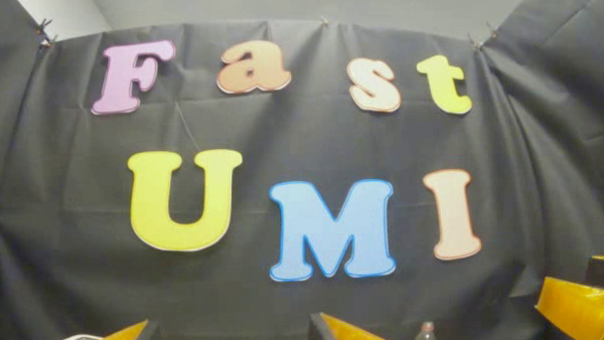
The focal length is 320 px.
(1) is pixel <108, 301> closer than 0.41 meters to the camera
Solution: no
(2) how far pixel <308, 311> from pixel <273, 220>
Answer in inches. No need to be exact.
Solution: 12
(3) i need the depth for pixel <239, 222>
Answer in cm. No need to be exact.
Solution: 88
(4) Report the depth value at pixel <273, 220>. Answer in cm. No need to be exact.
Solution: 89
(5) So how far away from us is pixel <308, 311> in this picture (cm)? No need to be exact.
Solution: 81
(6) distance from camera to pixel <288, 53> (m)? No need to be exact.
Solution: 1.12
